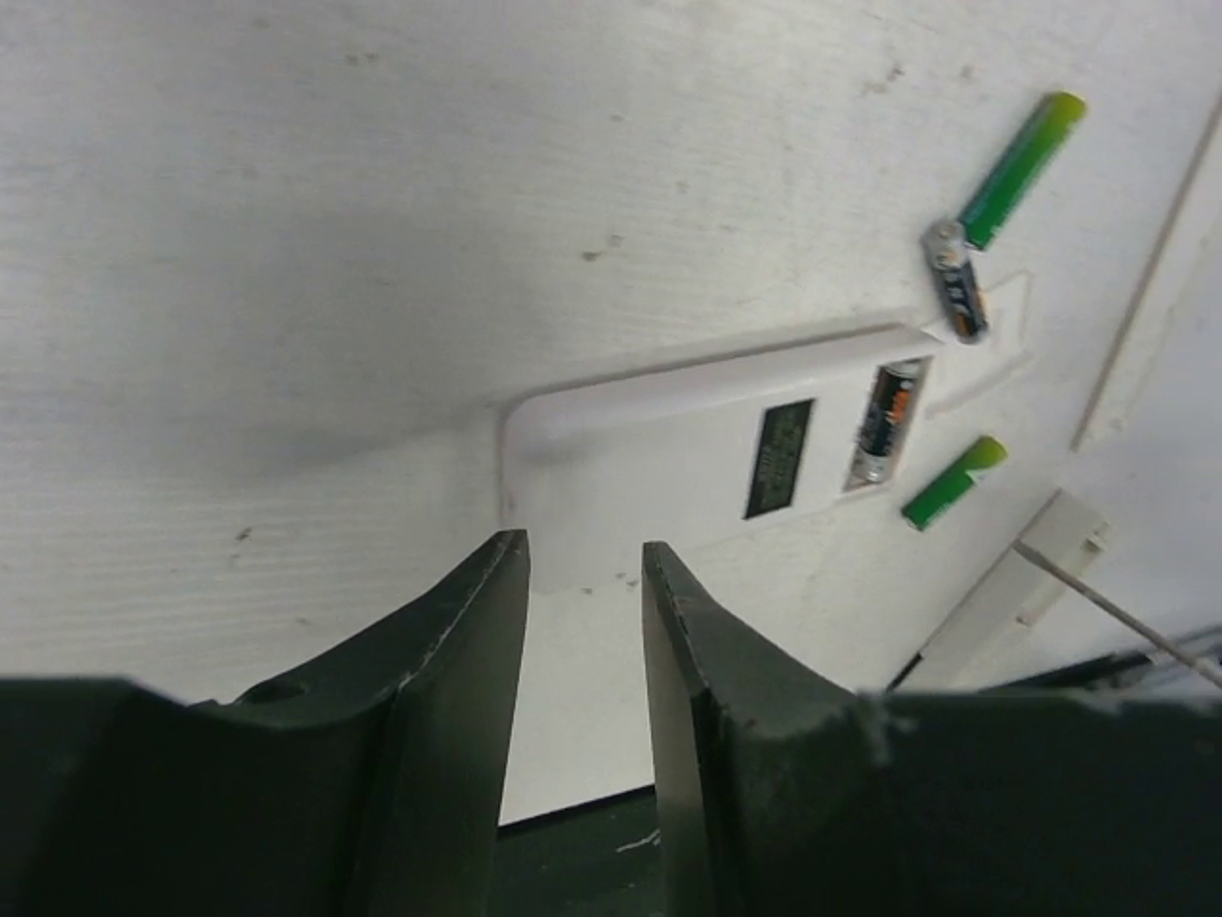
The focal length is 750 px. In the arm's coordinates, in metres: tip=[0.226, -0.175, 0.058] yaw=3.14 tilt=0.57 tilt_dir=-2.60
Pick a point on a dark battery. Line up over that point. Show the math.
Dark battery: at (892, 392)
Spot straight below the gripper: (525, 477)
Offset right in the image ≈ 0.113 m
Offset up in the image ≈ -0.007 m (measured parallel to the ground, though from here the point appears above the landing spot)
Image right, in the arm's axes = (cos(yaw), sin(yaw)) = (cos(3.14), sin(3.14)) = (-1.000, 0.002)
Image up, in the arm's axes = (-sin(yaw), cos(yaw)) = (-0.002, -1.000)
Move = offset right · image right + offset up · image up = 0.113 · (-1.000, 0.002) + (-0.007) · (-0.002, -1.000) = (-0.113, 0.007) m
New position = tip + move = (0.226, -0.175) + (-0.113, 0.007) = (0.113, -0.168) m
Length of the move = √((-0.113)² + 0.007²) = 0.113 m
Lined up before the move (within 0.02 m)? 0.113 ≥ 0.02, so no
